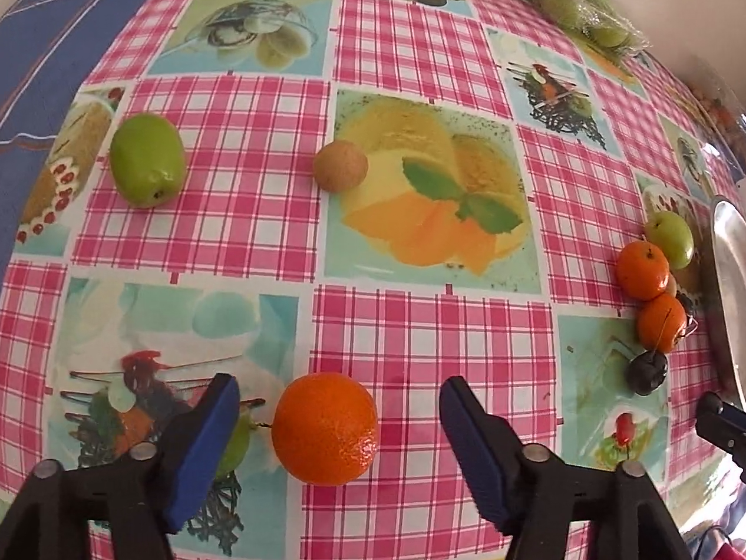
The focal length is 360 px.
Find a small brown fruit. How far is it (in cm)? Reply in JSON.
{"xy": [340, 165], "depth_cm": 15.5}
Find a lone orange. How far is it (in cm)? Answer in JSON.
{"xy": [326, 427], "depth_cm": 10.7}
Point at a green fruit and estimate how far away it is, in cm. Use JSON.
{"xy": [147, 159], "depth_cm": 13.6}
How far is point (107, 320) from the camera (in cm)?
14.1
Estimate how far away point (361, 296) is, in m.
0.159
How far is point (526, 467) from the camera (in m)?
0.067
